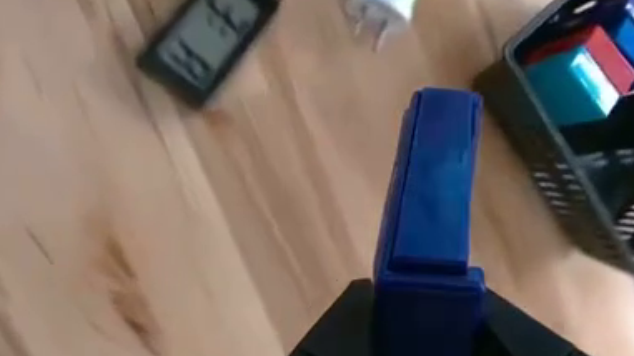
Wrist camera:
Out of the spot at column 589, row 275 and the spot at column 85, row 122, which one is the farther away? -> the spot at column 589, row 275
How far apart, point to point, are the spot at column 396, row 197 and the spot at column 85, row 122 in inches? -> 7.1 inches
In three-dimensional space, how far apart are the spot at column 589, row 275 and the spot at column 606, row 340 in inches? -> 1.8 inches
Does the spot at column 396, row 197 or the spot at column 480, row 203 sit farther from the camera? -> the spot at column 480, row 203
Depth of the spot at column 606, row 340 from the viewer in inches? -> 12.7 inches
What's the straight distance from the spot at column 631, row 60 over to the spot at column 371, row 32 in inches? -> 5.2 inches
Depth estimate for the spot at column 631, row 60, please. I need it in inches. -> 10.2 inches
